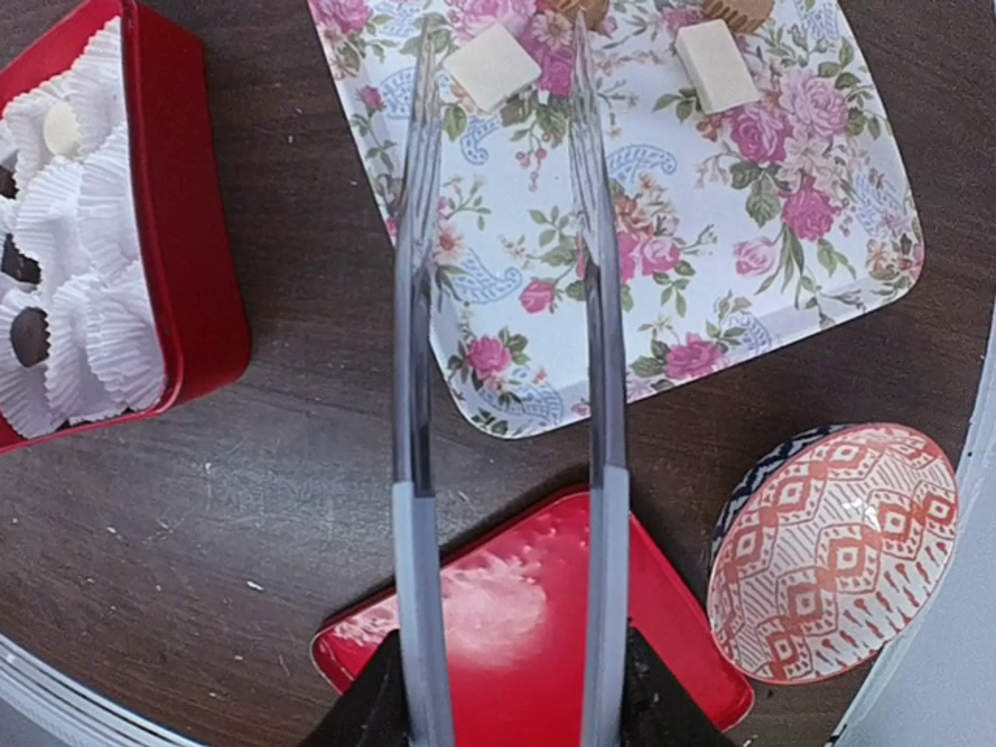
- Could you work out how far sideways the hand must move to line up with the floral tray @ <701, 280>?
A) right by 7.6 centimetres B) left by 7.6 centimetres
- A)
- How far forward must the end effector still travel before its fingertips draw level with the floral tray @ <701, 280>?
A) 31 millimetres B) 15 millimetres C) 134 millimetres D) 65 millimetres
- C)
